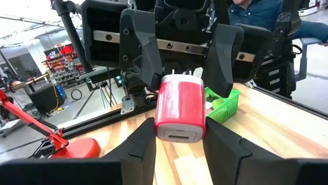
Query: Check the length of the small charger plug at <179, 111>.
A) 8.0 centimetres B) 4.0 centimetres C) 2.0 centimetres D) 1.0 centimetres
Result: B
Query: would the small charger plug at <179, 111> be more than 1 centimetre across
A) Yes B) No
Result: A
